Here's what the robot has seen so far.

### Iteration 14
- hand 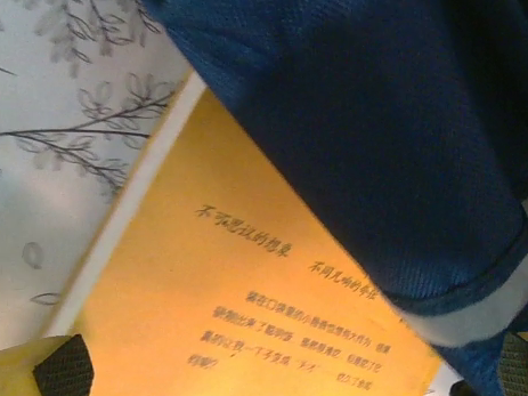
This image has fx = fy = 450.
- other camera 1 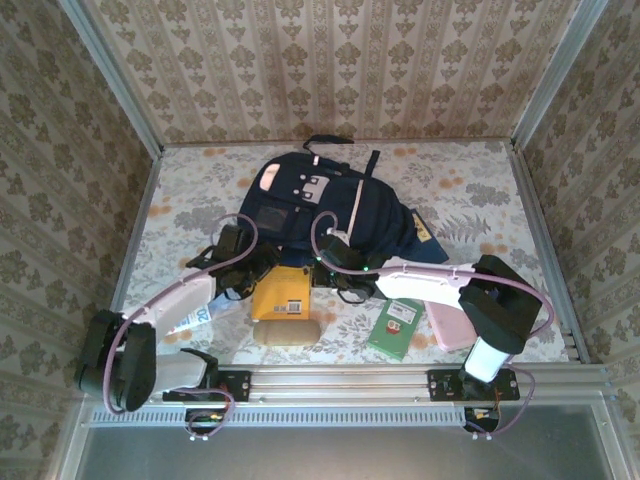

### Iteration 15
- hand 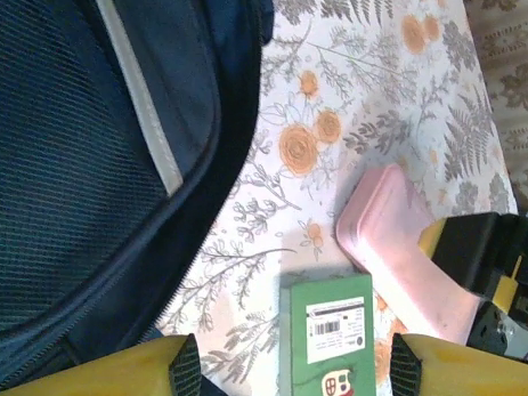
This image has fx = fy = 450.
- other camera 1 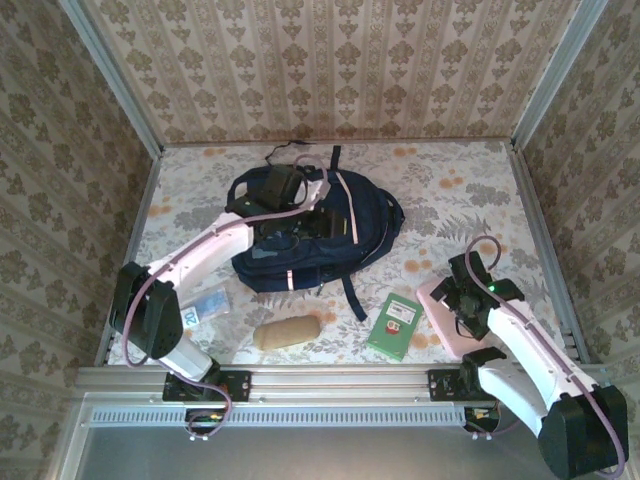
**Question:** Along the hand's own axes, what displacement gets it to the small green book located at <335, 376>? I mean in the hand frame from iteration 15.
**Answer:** 3.4 centimetres to the right; 20.1 centimetres down; 17.3 centimetres forward

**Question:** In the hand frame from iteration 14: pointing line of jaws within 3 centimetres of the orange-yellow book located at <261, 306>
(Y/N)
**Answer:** Y

